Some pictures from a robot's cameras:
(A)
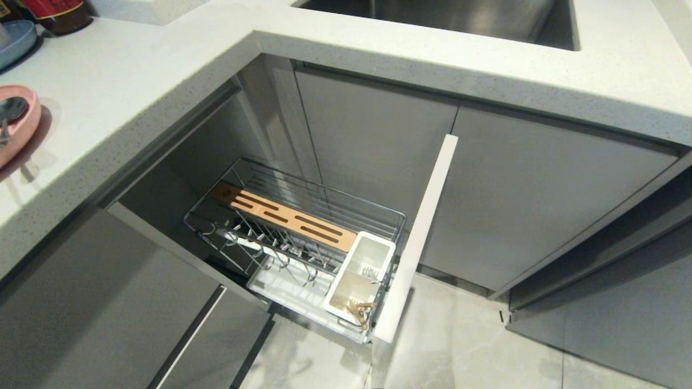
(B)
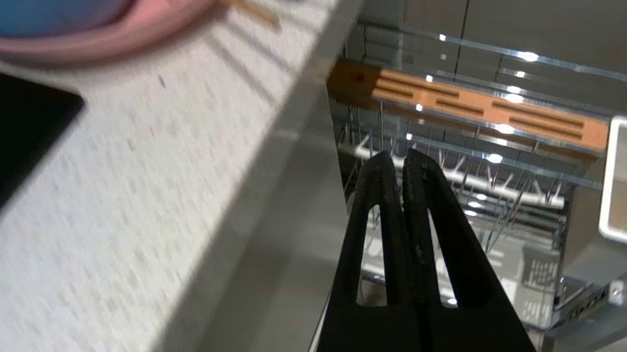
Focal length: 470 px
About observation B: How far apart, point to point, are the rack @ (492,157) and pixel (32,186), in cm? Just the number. 49.2
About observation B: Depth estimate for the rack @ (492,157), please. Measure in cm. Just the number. 56.5
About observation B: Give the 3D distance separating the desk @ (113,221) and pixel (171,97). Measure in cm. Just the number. 7.0
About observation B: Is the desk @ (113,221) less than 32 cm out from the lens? Yes
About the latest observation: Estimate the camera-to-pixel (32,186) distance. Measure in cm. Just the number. 21.9
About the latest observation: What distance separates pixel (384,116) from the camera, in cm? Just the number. 59.8
